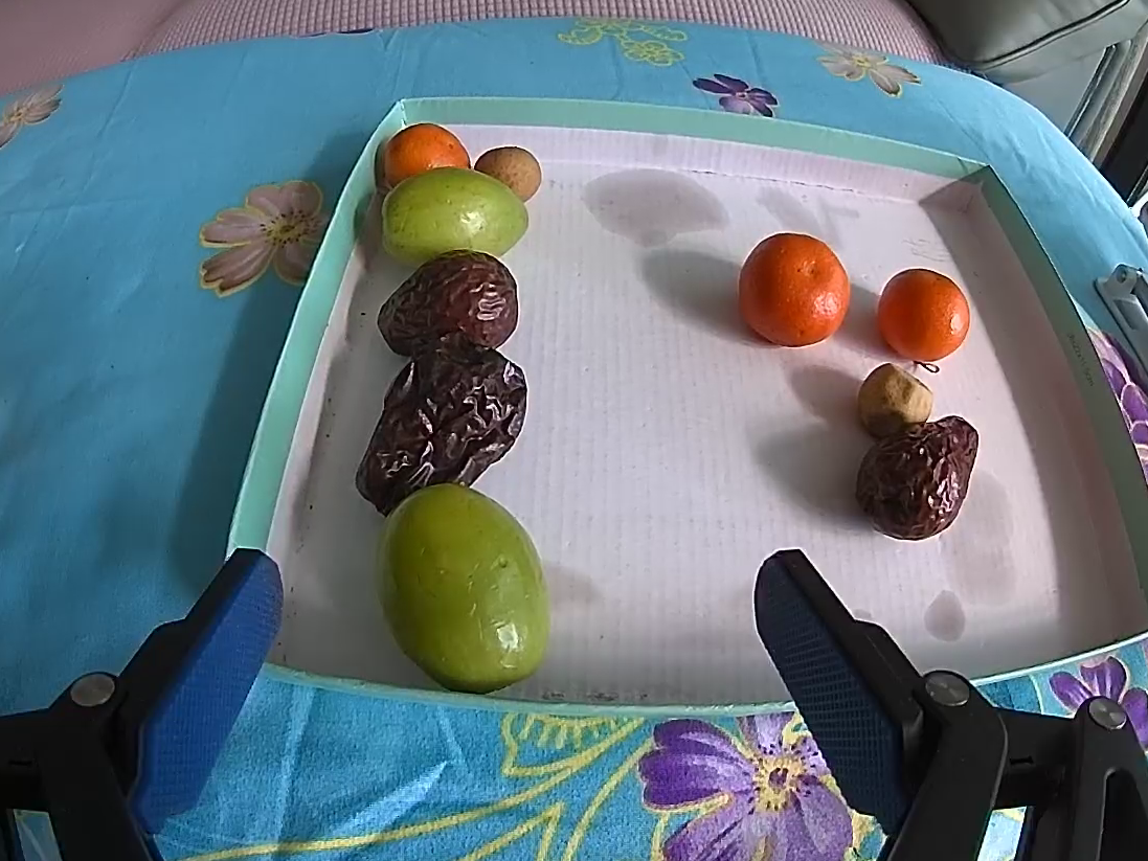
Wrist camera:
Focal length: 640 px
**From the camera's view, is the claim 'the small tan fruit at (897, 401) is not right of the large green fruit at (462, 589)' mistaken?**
yes

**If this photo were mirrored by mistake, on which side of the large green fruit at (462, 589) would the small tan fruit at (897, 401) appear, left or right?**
left

